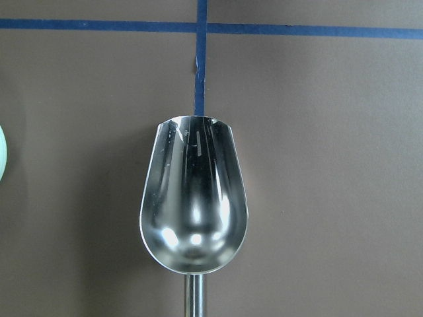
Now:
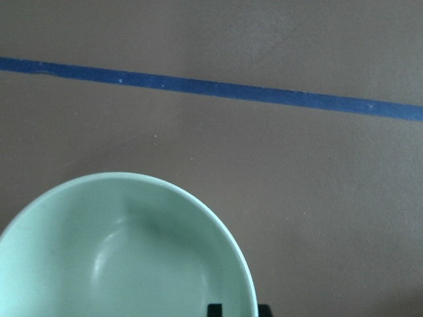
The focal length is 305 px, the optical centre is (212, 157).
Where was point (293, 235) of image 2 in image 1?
[44, 112]
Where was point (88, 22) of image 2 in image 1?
out of view
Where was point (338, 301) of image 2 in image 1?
[74, 148]
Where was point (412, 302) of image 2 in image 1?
[118, 143]
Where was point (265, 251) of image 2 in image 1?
[28, 124]
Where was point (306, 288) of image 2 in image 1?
[55, 142]
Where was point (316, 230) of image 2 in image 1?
[58, 107]
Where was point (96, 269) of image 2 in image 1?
out of view
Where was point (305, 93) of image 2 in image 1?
[42, 20]
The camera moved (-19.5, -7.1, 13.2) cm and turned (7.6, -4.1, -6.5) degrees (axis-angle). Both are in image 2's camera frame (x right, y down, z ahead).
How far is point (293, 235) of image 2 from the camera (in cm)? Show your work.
In image 1: (44, 112)
Lens distortion: small
With the camera's turn undone = (44, 112) rotated by (-7.6, 4.1, 6.5) degrees = (77, 137)
Shift in x = 77 - 293 = -216 px
Pixels from centre = 77 - 212 = -135 px
Depth = (focal length * move right - pixels from centre * move ahead) / shift = (305 * (-19.5) - (-135) * 13.2) / (-216) = (-5947.5 - (-1782)) / (-216) = -4165.5 / (-216) = 19.3 cm
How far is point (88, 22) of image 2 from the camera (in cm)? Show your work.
In image 1: out of view, so can't triangulate
Estimated depth ≈ 21.8 cm
